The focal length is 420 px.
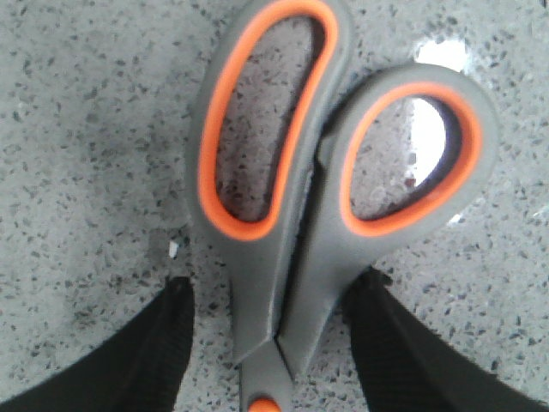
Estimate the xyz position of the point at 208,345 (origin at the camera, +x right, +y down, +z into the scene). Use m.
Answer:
(-0.021, 0.049, 0.133)

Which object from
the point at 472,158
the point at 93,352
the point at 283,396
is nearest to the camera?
the point at 93,352

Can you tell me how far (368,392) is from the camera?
0.102 m

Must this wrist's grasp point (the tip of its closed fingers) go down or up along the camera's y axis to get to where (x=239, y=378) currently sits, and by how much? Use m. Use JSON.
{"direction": "down", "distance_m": 0.025}

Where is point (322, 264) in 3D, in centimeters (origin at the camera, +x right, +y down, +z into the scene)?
(1.3, 2.1, 11.7)

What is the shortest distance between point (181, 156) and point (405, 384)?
8.2cm

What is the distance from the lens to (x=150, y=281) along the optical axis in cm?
13.1

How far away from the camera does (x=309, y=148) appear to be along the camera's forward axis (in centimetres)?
11.2

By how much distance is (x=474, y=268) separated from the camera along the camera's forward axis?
4.76 inches

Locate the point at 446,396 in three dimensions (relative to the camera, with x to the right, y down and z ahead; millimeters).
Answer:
(26, 32, 66)

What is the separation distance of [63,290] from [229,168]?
6.6 centimetres

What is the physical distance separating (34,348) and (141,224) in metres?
0.056

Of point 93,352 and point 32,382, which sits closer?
point 93,352

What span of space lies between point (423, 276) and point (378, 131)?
0.144 feet

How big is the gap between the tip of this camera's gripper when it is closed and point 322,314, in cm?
1.5

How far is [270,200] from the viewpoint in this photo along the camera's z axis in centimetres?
12.4

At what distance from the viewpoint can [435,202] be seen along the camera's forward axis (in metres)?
0.112

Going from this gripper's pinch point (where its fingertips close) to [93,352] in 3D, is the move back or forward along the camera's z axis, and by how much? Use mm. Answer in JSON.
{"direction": "back", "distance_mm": 39}

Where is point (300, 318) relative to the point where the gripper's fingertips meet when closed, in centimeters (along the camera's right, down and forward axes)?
(0.8, 0.4, 0.4)

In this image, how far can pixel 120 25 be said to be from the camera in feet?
0.393

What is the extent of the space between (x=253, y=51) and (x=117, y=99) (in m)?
0.042

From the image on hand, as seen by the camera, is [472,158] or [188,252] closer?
[472,158]

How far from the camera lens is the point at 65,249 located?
13.2 centimetres

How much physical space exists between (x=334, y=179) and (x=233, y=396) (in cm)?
7.8

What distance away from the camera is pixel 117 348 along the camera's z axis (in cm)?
7.8

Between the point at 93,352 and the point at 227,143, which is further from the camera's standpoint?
the point at 227,143

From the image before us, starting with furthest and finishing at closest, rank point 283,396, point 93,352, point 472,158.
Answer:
point 283,396, point 472,158, point 93,352
